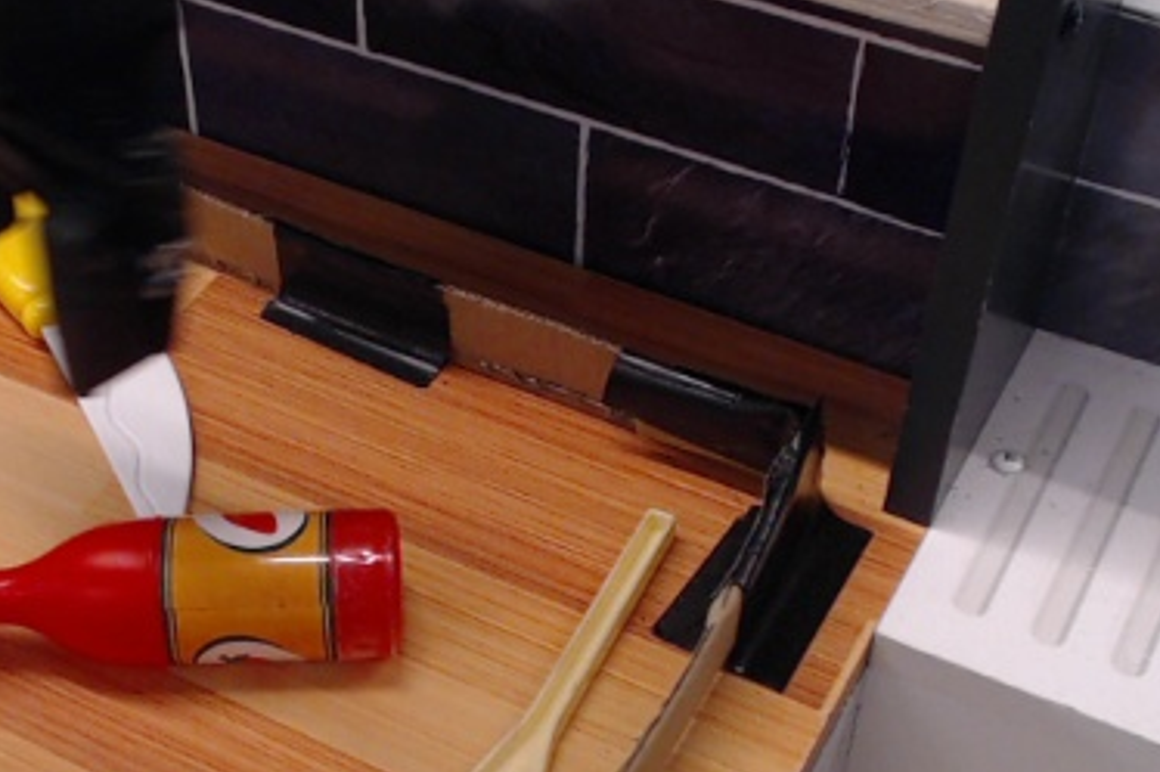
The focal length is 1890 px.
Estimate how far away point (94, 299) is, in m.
0.361
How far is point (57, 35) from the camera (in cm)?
35.3
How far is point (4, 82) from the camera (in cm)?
35.0
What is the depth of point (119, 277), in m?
0.362
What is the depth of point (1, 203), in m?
0.423
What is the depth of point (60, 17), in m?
0.351
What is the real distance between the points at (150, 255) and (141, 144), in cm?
2.1
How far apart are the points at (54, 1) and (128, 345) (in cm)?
7.4
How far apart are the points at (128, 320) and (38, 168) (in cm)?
3.6
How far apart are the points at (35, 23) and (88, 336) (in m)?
0.061
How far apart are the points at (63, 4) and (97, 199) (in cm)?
3.6
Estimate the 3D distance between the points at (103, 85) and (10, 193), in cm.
7.6
